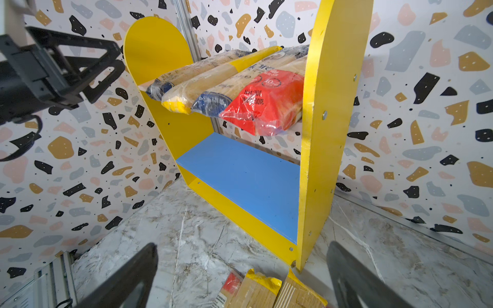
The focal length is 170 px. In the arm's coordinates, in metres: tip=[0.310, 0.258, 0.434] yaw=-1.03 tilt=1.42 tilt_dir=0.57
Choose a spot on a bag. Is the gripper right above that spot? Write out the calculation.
Bag: at (216, 98)
Where the gripper would land: below the image
Error right in the image ~ -0.029 m
Error up in the image ~ 0.170 m
Image right, in the arm's axes = (cos(yaw), sin(yaw)) = (cos(-1.03), sin(-1.03)) = (0.515, -0.857)
Image up, in the arm's axes = (-sin(yaw), cos(yaw)) = (0.857, 0.515)
Move = error right * image right + error up * image up = -0.029 * (0.515, -0.857) + 0.170 * (0.857, 0.515) = (0.131, 0.112) m
Target = tip + move = (0.310, 0.258) + (0.131, 0.112) = (0.441, 0.370) m
Length of the move = sqrt(0.131**2 + 0.112**2) = 0.172 m
Lined up (within 0.02 m)? 0.172 >= 0.02, so no
